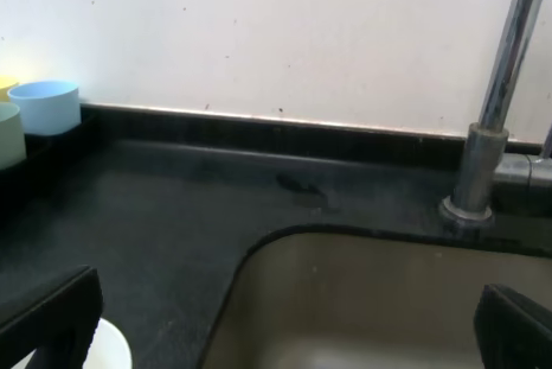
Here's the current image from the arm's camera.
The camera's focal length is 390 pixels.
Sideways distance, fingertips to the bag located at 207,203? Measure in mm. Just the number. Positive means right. not found
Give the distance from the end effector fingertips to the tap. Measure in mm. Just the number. 335
